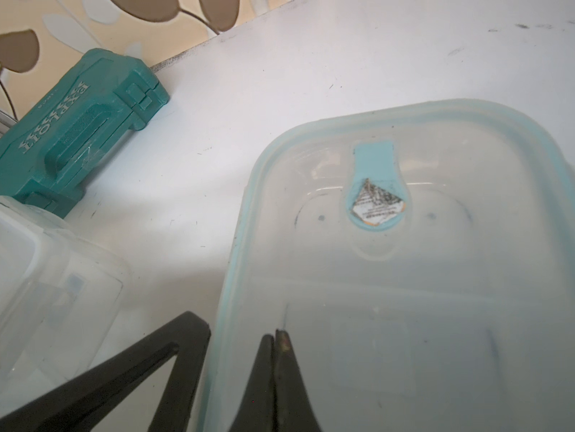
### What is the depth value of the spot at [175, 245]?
From the viewpoint of this photo, the spot at [175, 245] is 0.221 metres away.

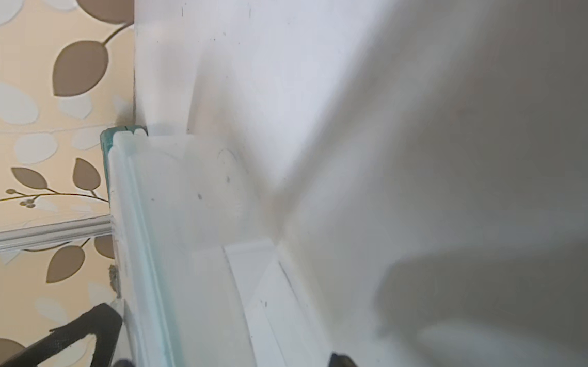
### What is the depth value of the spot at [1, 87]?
From the viewpoint of this photo, the spot at [1, 87] is 0.446 metres away.

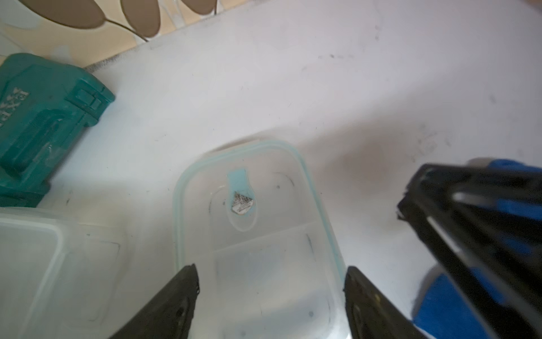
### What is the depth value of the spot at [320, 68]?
From the viewpoint of this photo, the spot at [320, 68] is 0.309 metres away.

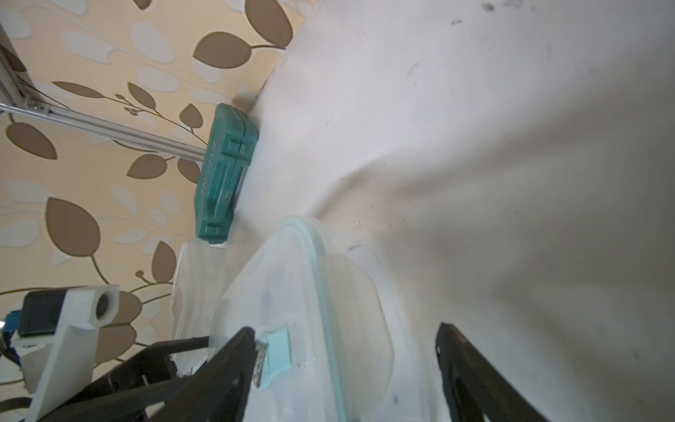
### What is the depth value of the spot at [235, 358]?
From the viewpoint of this photo, the spot at [235, 358] is 0.084 metres away.

